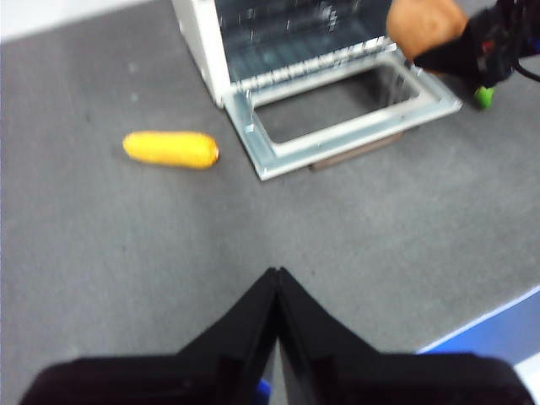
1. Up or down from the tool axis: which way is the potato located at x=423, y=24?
It's up.
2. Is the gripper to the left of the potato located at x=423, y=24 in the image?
yes
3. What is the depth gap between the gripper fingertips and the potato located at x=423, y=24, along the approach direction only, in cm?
The potato located at x=423, y=24: 33.5 centimeters.
